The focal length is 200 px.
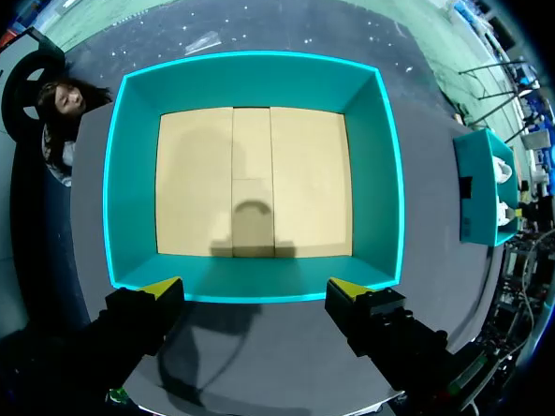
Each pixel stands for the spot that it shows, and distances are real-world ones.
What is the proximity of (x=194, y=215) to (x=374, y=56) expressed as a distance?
568mm

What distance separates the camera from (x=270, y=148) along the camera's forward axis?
0.326m

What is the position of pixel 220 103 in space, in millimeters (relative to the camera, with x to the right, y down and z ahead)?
(-97, -183, 301)

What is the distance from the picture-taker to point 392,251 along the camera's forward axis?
0.221 metres

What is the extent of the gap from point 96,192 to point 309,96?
18.34 inches

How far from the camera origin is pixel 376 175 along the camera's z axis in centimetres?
26.0

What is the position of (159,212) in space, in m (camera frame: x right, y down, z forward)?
(-0.208, 0.007, 0.308)

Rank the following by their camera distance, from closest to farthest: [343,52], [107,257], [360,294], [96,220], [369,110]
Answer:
1. [360,294]
2. [107,257]
3. [369,110]
4. [96,220]
5. [343,52]

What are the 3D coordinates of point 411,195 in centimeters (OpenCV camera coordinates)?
(29.4, -2.8, 36.2)

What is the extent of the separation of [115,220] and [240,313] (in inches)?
10.43

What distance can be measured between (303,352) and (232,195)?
0.355 m

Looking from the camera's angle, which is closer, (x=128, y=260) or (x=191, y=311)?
(x=128, y=260)

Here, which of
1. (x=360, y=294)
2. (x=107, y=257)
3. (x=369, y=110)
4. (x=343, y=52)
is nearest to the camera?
(x=360, y=294)

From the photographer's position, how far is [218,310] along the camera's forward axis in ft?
1.054

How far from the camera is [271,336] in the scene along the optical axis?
0.331 meters

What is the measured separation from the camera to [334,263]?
0.961ft

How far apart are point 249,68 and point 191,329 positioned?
1.521ft

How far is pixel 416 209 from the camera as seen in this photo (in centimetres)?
36.4

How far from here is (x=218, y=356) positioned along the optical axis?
32.0 cm

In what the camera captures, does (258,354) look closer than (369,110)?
No

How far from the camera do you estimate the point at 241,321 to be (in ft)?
1.068

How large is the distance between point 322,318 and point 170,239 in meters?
0.323
